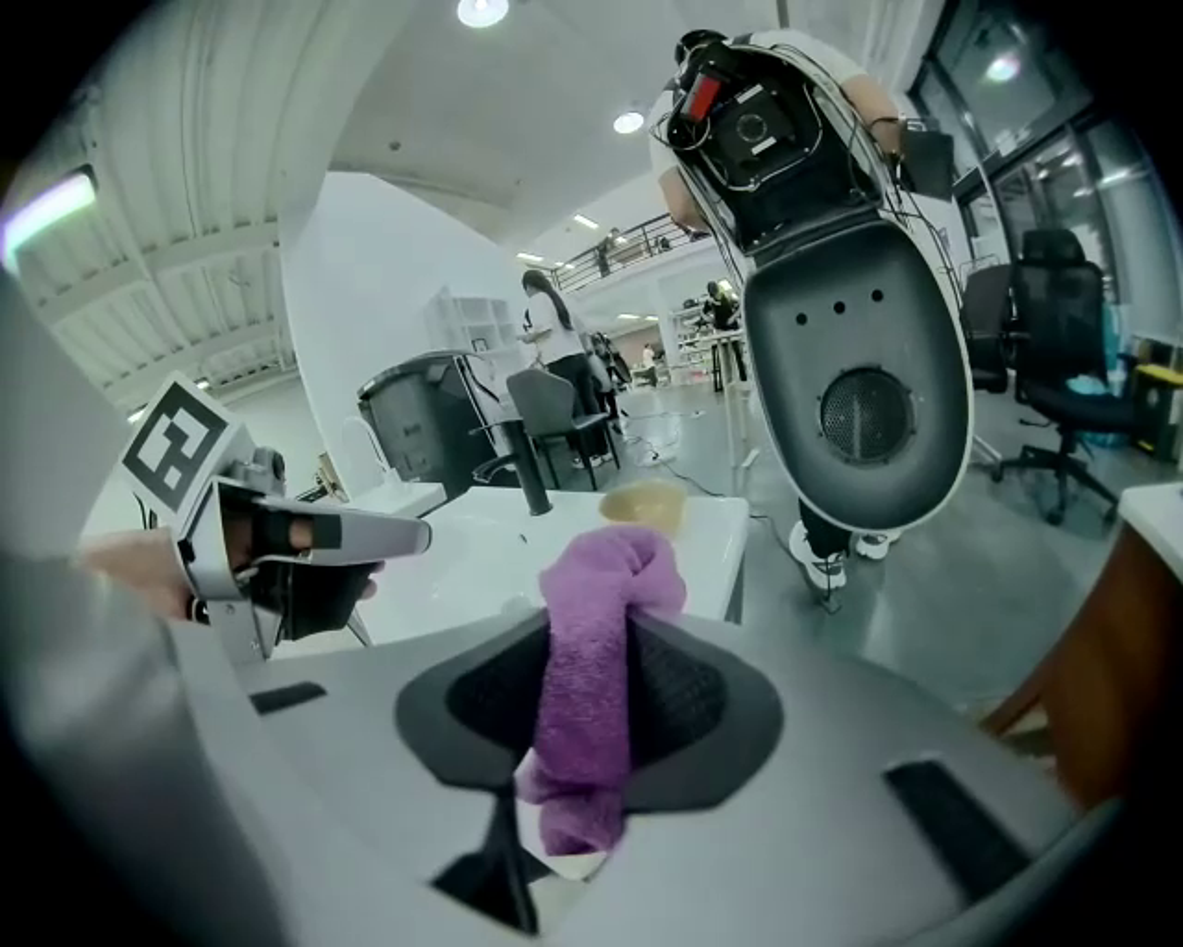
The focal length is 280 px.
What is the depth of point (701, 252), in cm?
387.6
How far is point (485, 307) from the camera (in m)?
2.546
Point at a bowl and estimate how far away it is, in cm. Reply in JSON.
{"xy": [646, 502], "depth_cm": 37.5}
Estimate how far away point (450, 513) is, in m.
0.611
